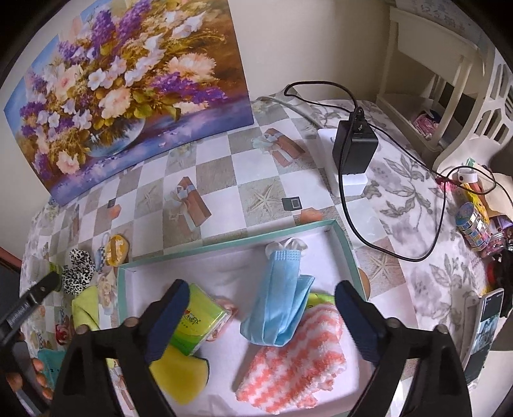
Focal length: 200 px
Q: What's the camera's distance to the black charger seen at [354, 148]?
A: 19.3 centimeters
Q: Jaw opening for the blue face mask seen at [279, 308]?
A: 4.5 centimeters
